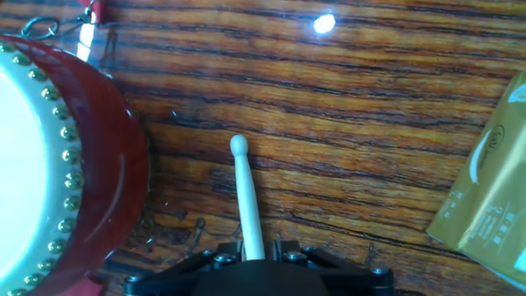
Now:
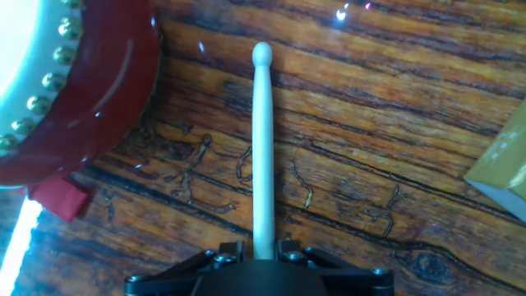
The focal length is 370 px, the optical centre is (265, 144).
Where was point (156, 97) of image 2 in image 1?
[151, 191]
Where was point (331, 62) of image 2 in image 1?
[299, 143]
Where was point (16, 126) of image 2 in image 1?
[40, 265]
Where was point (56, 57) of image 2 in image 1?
[66, 206]
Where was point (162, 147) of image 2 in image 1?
[162, 235]
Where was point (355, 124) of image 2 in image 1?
[327, 194]
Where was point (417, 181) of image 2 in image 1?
[387, 237]
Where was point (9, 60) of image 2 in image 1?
[28, 217]
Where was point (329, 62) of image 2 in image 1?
[298, 143]
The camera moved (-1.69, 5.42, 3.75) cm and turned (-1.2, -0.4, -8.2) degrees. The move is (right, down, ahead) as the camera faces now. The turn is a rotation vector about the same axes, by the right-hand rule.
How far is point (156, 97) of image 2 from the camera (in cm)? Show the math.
Match in image 1: (151, 191)
Lens distortion: small
Corrected for the turn = (151, 191) rotated by (1.2, 0.4, 8.2) degrees = (149, 167)
Parallax in y = 167 − 97 = 70 px
Pixels from centre = 167 − 144 = 23 px
Depth = (focal length × move down − pixels from centre × move ahead) / parallax = (370 × 5.42 − 23 × 3.75) / 70 = (2005.4 − 86.25) / 70 = 1919.15 / 70 = 27.4 cm
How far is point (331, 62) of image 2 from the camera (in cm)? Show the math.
Match in image 1: (299, 143)
Lens distortion: small
Corrected for the turn = (299, 143) rotated by (1.2, 0.4, 8.2) degrees = (302, 140)
Parallax in y = 140 − 62 = 78 px
Pixels from centre = 140 − 144 = -4 px
Depth = (focal length × move down − pixels from centre × move ahead) / parallax = (370 × 5.42 − (-4) × 3.75) / 78 = (2005.4 − (-15)) / 78 = 2020.4 / 78 = 25.9 cm
